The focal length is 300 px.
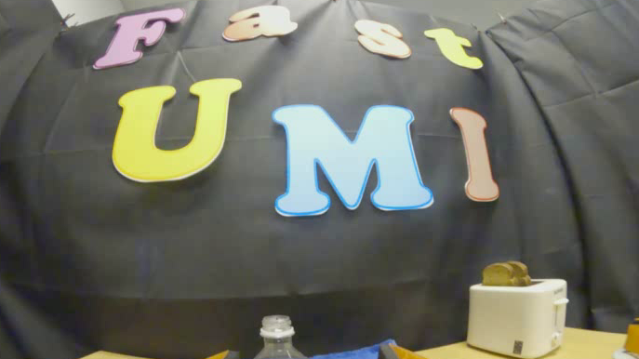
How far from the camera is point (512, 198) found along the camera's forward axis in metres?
0.77

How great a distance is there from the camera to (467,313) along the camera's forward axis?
2.042 ft

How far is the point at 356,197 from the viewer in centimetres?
67.6

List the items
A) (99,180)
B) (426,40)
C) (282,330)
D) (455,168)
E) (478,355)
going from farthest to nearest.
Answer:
(426,40) > (455,168) > (99,180) > (478,355) > (282,330)

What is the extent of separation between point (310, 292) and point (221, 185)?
332 mm

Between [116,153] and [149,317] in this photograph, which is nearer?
[149,317]

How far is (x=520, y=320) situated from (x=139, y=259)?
81.2cm

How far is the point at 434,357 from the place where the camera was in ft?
1.69

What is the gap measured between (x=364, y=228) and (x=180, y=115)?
0.56 m

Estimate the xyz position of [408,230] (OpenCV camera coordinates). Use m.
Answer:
(0.213, 0.131, 0.671)

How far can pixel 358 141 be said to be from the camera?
0.73m

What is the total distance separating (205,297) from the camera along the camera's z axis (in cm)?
54.8

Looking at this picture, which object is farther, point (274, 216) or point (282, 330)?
point (274, 216)

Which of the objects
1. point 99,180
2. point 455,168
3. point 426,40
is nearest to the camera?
point 99,180

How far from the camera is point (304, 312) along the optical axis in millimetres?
568

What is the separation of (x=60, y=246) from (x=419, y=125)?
1024 mm

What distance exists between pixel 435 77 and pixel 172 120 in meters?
0.81

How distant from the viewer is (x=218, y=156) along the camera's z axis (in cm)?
66.8

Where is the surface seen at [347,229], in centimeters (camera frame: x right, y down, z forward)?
(6.3, 12.4, 64.7)

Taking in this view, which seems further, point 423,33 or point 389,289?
point 423,33

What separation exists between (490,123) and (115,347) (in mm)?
1311

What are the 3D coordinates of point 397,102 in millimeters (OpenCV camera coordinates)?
(223, -254, 809)

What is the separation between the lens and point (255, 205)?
2.092 feet
